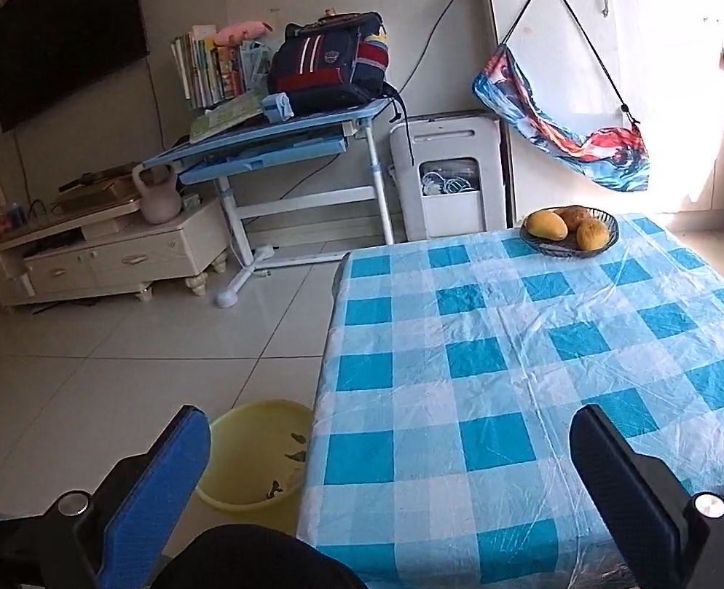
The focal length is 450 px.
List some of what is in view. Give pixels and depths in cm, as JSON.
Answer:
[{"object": "yellow bin", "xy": [259, 460], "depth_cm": 73.1}, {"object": "counter", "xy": [536, 394], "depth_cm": 37.0}]

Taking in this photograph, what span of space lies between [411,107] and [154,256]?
1128mm

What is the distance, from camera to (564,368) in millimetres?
388

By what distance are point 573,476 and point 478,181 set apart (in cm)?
127.1

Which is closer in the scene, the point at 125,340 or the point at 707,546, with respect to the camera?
the point at 707,546

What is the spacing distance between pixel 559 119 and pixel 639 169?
0.319 meters

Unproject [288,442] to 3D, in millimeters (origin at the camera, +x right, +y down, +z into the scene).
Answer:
(-128, 253, 732)

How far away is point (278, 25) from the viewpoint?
4.791 ft

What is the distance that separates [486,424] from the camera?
0.353m

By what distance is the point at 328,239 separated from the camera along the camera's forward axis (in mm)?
1880

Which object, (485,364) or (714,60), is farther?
(714,60)

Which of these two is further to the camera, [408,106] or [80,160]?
[80,160]

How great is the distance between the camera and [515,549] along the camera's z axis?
0.249m

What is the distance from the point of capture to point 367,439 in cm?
36.7

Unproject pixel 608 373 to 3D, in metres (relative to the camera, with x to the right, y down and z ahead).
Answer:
(0.227, 0.075, 0.367)

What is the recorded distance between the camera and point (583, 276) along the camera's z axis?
20.24 inches

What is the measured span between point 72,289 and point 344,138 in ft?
5.008

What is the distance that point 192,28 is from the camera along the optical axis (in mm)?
1338
